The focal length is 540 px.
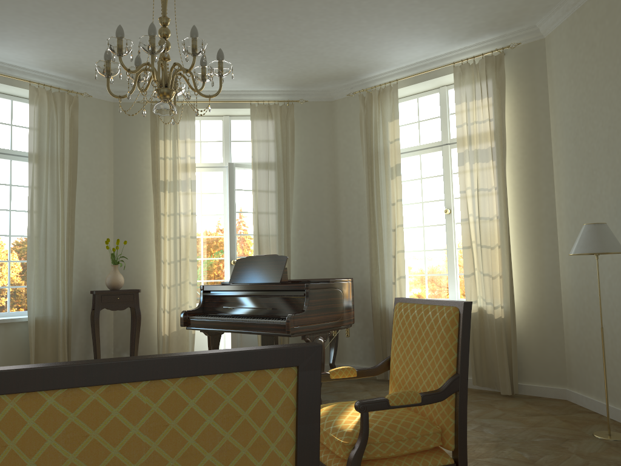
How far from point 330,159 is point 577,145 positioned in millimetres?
3060

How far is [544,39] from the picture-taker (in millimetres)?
5299

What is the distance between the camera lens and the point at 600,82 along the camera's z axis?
443cm

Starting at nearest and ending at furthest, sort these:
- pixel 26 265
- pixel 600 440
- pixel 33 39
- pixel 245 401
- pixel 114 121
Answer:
pixel 245 401 → pixel 600 440 → pixel 33 39 → pixel 26 265 → pixel 114 121

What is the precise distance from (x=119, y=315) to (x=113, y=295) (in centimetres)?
56

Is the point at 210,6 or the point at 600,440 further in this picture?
the point at 210,6

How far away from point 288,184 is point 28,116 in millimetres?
3171

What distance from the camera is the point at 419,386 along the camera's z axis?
8.69 feet

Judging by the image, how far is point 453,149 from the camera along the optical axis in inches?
245

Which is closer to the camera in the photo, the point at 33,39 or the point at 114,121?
the point at 33,39

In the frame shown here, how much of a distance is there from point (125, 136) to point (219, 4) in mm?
2751

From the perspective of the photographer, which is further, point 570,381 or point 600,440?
point 570,381

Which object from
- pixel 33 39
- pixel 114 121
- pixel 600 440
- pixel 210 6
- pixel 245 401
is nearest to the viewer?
pixel 245 401

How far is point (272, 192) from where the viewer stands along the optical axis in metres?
6.73

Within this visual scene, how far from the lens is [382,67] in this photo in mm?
6213

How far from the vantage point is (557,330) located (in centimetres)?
511

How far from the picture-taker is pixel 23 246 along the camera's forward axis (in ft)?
20.4

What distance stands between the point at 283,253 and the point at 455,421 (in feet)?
14.6

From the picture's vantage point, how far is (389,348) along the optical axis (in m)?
6.12

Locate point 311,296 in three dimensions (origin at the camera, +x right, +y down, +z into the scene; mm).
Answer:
(8, 542, 4601)

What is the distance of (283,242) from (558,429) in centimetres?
370

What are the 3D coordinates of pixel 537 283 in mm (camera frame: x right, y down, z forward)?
(2213, 489, 5255)

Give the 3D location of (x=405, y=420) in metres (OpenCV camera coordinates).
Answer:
(0.43, 0.85, 2.43)
